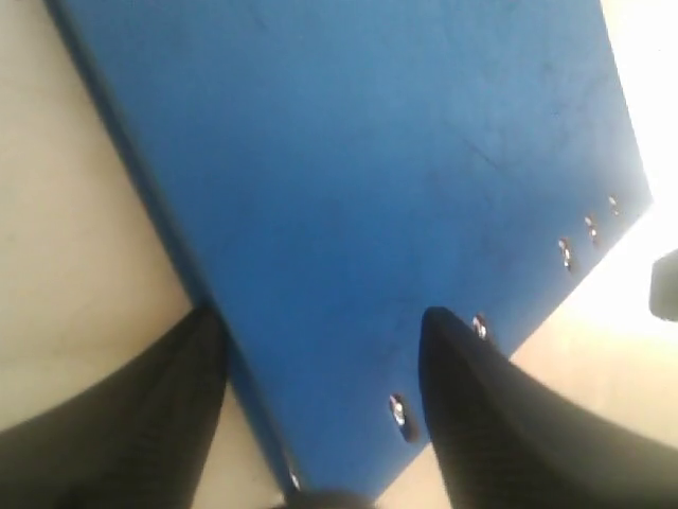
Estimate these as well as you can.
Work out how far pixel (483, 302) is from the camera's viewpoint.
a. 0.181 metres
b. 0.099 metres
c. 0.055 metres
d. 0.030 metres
a
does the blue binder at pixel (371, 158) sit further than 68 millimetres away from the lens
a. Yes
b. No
a
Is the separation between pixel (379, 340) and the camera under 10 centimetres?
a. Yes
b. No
b
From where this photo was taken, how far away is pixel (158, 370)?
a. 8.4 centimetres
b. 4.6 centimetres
a
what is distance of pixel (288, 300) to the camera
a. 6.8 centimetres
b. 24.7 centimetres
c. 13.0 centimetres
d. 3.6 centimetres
c
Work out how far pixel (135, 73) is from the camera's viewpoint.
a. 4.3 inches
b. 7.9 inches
a
